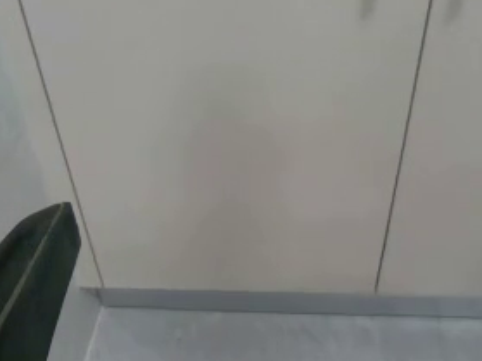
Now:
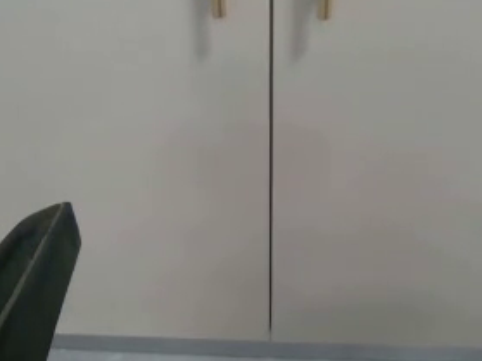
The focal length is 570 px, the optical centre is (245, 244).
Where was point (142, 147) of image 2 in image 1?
[296, 102]
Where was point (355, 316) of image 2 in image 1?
[459, 269]
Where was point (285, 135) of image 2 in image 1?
[430, 90]
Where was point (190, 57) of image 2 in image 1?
[358, 16]
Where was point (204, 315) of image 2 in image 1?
[318, 268]
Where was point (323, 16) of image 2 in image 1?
out of view
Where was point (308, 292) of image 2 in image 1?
[420, 245]
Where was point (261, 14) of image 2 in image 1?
out of view
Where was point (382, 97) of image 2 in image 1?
out of view
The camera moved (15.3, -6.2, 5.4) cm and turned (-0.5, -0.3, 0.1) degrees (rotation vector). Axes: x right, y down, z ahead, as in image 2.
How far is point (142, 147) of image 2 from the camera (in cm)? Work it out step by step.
Same point in image 1: (296, 102)
Lens distortion: small
With the camera's turn undone = (296, 102) rotated by (0.5, 0.3, -0.1) degrees = (299, 97)
Parallax in x = 299 - 142 = 157 px
Pixels from centre = 299 - 245 = 54 px
Depth = (focal length * move right - pixels from centre * move ahead) / parallax = (570 * 15.3 - 54 * 5.4) / 157 = (8721 - 291.6) / 157 = 8429.4 / 157 = 53.7 cm
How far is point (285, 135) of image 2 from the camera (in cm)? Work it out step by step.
Same point in image 1: (430, 90)
Lens distortion: small
With the camera's turn undone = (430, 90) rotated by (0.5, 0.3, -0.1) degrees = (433, 84)
Parallax in x = 433 - 285 = 148 px
Pixels from centre = 433 - 245 = 188 px
Depth = (focal length * move right - pixels from centre * move ahead) / parallax = (570 * 15.3 - 188 * 5.4) / 148 = (8721 - 1015.2) / 148 = 7705.8 / 148 = 52.1 cm
